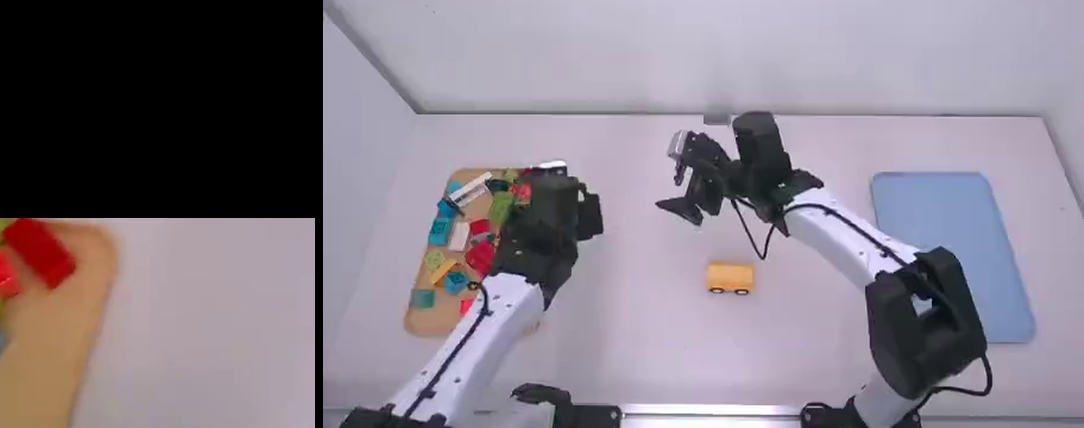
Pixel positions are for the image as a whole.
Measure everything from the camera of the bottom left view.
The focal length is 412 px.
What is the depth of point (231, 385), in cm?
28.3
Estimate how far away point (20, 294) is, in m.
0.34
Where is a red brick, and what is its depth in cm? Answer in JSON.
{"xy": [41, 251], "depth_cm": 32.8}
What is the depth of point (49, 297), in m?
0.33
